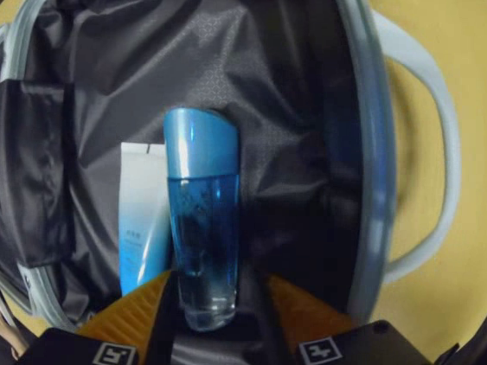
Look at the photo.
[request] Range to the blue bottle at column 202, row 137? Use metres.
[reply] 0.131 m, roughly.
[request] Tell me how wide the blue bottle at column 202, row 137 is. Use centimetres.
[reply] The blue bottle at column 202, row 137: about 3.3 cm.
